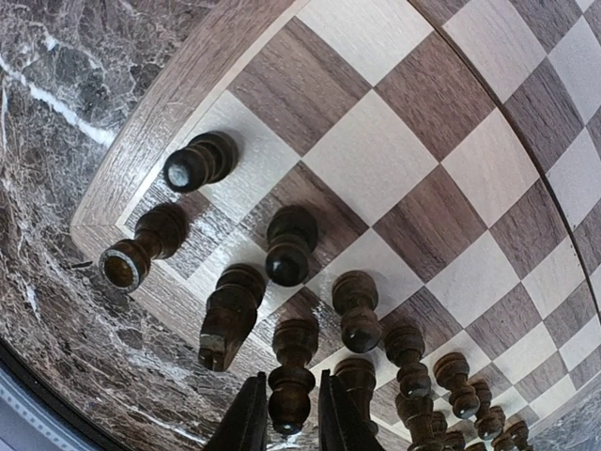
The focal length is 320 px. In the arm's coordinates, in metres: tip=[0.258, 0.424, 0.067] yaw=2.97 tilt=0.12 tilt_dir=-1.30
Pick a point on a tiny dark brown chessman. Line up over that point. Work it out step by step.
Tiny dark brown chessman: at (161, 230)
Where the gripper would land: (292, 389)
Error right in the image ≈ -0.041 m
Error up in the image ≈ 0.048 m
Image right, in the arm's axes = (cos(yaw), sin(yaw)) = (cos(2.97), sin(2.97)) = (-0.985, 0.171)
Image up, in the arm's axes = (-sin(yaw), cos(yaw)) = (-0.171, -0.985)
Move = error right × image right + error up × image up = -0.041 × (-0.985, 0.171) + 0.048 × (-0.171, -0.985) = (0.032, -0.054) m
Goal = tip + move = (0.258, 0.424) + (0.032, -0.054) = (0.290, 0.370) m
Distance to move = √(0.032² + (-0.054)²) = 0.063 m
Lined up before the move (within 0.02 m)? 0.063 ≥ 0.02, so no
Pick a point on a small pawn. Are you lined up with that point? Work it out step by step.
Small pawn: at (293, 225)
Where the gripper would land: (292, 389)
Error right in the image ≈ 0.001 m
Error up in the image ≈ 0.050 m
Image right, in the arm's axes = (cos(yaw), sin(yaw)) = (cos(2.97), sin(2.97)) = (-0.985, 0.171)
Image up, in the arm's axes = (-sin(yaw), cos(yaw)) = (-0.171, -0.985)
Move = error right × image right + error up × image up = 0.001 × (-0.985, 0.171) + 0.050 × (-0.171, -0.985) = (-0.010, -0.049) m
Goal = tip + move = (0.258, 0.424) + (-0.010, -0.049) = (0.248, 0.375) m
Distance to move = √((-0.010)² + (-0.049)²) = 0.050 m
Lined up (within 0.02 m)? 0.050 ≥ 0.02, so no
